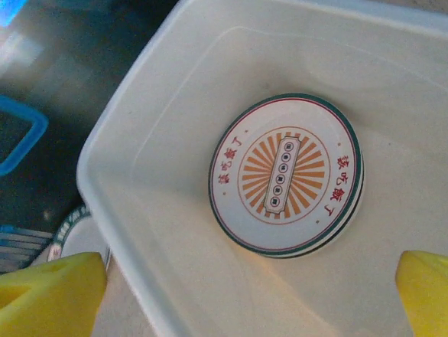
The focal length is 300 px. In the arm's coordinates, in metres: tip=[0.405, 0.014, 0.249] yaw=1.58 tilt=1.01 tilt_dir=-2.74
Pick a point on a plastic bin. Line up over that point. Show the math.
Plastic bin: at (241, 42)
Where the gripper would land: (382, 284)
Offset right in the picture ~ -0.074 m
Offset up in the picture ~ 0.228 m
Picture right, in the arm's axes = (cos(yaw), sin(yaw)) = (cos(1.58), sin(1.58)) = (-0.009, 1.000)
Picture up, in the arm's axes = (-sin(yaw), cos(yaw)) = (-1.000, -0.009)
Move = offset right * picture right + offset up * picture up = -0.074 * (-0.009, 1.000) + 0.228 * (-1.000, -0.009) = (-0.227, -0.076) m
Target = tip + move = (0.405, 0.014) + (-0.227, -0.076) = (0.178, -0.062) m
Distance to move = sqrt((-0.227)**2 + (-0.076)**2) = 0.239 m
Lined up to begin with (within 0.02 m)? 0.239 >= 0.02, so no
